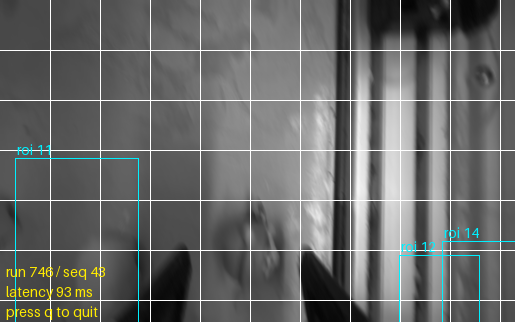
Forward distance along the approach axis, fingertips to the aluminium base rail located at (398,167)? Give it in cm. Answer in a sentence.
Along the tool axis, the aluminium base rail located at (398,167) sits beyond the tool tip by 4 cm.

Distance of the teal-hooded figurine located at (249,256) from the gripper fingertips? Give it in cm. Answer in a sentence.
The Euclidean distance from the gripper fingertips to the teal-hooded figurine located at (249,256) is 2 cm.

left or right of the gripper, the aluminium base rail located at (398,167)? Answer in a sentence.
To line up with the aluminium base rail located at (398,167), the gripper must shift right.

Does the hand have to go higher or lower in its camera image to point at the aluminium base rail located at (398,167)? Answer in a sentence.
Pointing the TCP at the aluminium base rail located at (398,167) means moving it in the image up.

